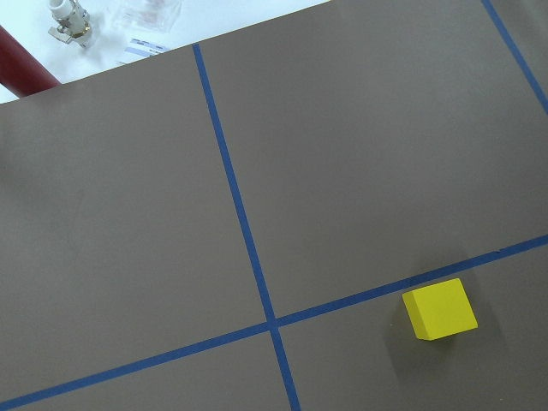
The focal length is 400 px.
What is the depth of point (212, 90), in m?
0.55
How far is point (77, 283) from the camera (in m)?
0.49
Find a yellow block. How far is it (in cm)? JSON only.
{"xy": [438, 309], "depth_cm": 39.1}
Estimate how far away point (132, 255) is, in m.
0.49
